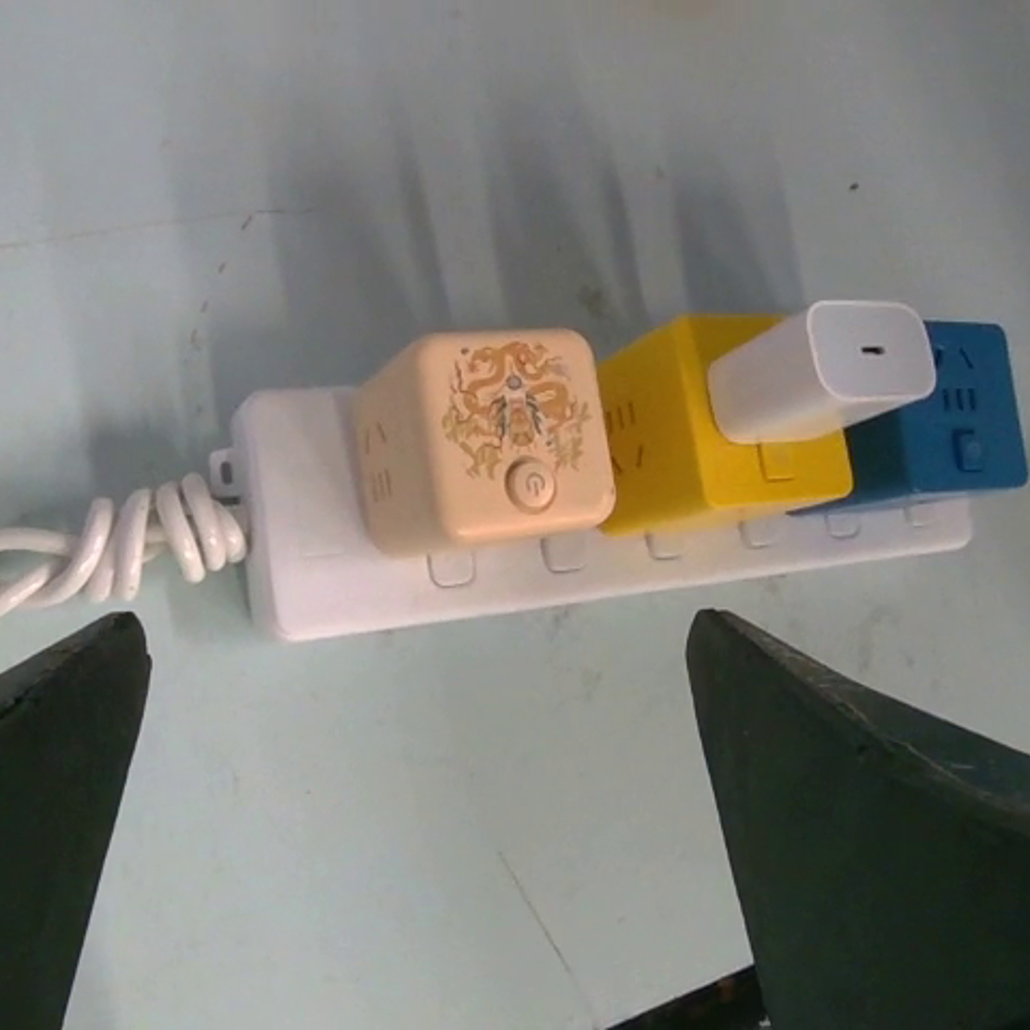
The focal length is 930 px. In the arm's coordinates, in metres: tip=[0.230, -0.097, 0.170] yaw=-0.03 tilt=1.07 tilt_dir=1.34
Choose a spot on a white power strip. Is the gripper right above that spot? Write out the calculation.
White power strip: at (327, 589)
Where the gripper would land: (252, 642)
Error right in the image ≈ 0.018 m
Error up in the image ≈ 0.016 m
Image right, in the arm's axes = (cos(yaw), sin(yaw)) = (cos(-0.03), sin(-0.03)) = (1.000, -0.030)
Image up, in the arm's axes = (-sin(yaw), cos(yaw)) = (0.030, 1.000)
Move = error right × image right + error up × image up = 0.018 × (1.000, -0.030) + 0.016 × (0.030, 1.000) = (0.018, 0.015) m
New position = tip + move = (0.230, -0.097) + (0.018, 0.015) = (0.248, -0.082) m
Length of the move = √(0.018² + 0.015²) = 0.023 m
Lined up (within 0.02 m)? 0.023 ≥ 0.02, so no
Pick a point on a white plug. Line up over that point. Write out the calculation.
White plug: at (837, 365)
Where the gripper would land: (252, 642)
Error right in the image ≈ 0.126 m
Error up in the image ≈ 0.069 m
Image right, in the arm's axes = (cos(yaw), sin(yaw)) = (cos(-0.03), sin(-0.03)) = (1.000, -0.030)
Image up, in the arm's axes = (-sin(yaw), cos(yaw)) = (0.030, 1.000)
Move = error right × image right + error up × image up = 0.126 × (1.000, -0.030) + 0.069 × (0.030, 1.000) = (0.128, 0.065) m
New position = tip + move = (0.230, -0.097) + (0.128, 0.065) = (0.358, -0.032) m
Length of the move = √(0.128² + 0.065²) = 0.144 m
Already lined up (within 0.02 m)? 0.144 ≥ 0.02, so no
